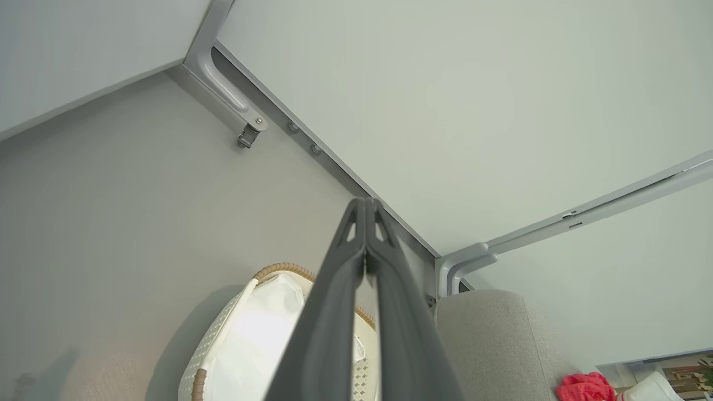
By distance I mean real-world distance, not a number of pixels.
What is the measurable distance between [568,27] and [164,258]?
31.83 inches

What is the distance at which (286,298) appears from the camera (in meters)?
0.452

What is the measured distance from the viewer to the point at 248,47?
627 mm

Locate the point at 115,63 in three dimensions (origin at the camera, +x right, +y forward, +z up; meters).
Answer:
(-0.351, 0.377, 0.185)

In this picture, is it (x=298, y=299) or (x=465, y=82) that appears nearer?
(x=298, y=299)

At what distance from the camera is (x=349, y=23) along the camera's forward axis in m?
0.555

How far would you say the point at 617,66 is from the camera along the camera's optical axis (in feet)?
1.627

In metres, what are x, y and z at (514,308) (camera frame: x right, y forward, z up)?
(0.350, 0.594, -0.261)

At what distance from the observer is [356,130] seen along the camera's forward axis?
2.313ft

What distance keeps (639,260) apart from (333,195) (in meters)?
0.936

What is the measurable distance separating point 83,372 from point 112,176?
283 millimetres

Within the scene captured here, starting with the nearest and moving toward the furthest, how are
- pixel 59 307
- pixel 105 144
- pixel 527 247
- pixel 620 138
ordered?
pixel 59 307
pixel 105 144
pixel 620 138
pixel 527 247

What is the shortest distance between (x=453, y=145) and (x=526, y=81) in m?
0.199

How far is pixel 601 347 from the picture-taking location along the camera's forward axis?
1086 millimetres

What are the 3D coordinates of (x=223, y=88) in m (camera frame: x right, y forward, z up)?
(-0.283, 0.570, 0.217)

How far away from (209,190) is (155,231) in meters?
0.126

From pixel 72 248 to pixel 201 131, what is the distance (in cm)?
32.0

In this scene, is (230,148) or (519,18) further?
(230,148)

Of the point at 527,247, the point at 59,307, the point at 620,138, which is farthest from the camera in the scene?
the point at 527,247

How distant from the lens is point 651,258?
76.3 centimetres

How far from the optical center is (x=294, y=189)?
2.304 feet

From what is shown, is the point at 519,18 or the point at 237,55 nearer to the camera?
the point at 519,18

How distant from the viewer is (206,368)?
0.282m
